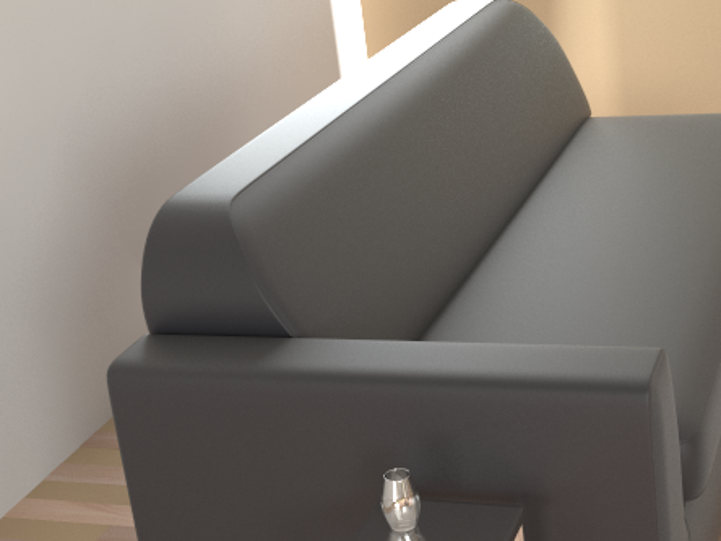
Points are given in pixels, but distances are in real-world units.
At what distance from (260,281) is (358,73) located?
1.07m

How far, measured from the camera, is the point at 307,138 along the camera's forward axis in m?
2.84

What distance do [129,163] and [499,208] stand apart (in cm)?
109

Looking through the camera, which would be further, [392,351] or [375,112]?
[375,112]

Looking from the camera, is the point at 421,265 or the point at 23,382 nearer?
the point at 421,265

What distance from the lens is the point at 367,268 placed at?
2.67 metres

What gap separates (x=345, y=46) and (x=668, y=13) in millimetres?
1170

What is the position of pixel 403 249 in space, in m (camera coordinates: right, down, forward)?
(0.08, -0.04, 2.81)

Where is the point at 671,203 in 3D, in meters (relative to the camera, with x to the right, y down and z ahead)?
(0.72, -0.16, 3.31)

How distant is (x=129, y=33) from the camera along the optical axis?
381 cm

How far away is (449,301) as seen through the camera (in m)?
2.91

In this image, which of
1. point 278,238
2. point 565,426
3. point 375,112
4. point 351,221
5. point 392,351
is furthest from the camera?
point 375,112

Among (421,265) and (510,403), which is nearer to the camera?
(510,403)

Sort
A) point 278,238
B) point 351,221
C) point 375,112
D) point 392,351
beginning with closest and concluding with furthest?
point 392,351, point 278,238, point 351,221, point 375,112

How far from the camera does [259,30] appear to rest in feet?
15.0

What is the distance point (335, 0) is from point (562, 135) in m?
1.58

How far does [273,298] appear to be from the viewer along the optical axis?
2.40 meters

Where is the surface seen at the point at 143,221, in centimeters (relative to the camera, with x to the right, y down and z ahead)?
(-59, -13, 390)

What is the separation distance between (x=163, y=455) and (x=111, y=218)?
1461 mm

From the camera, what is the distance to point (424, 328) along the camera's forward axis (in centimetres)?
278

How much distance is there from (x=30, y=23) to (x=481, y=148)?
1.11 metres

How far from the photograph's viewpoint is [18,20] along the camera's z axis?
335 cm

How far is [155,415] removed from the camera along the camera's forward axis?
2.36 m
